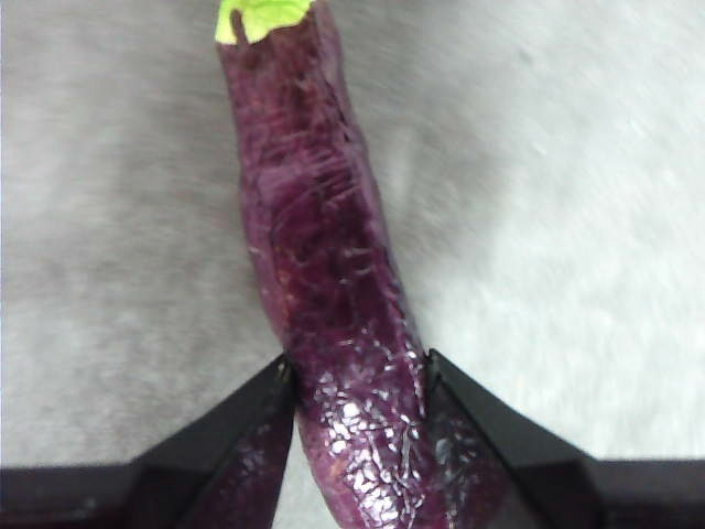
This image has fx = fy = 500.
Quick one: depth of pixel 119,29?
Roughly 13.1 cm.
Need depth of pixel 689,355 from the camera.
21.0 cm.
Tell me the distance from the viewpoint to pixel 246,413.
Its depth is about 9.5 cm.
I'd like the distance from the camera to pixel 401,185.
Its depth is about 16.1 cm.
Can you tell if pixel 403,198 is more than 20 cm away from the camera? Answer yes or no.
no
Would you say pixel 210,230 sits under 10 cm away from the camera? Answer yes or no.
no
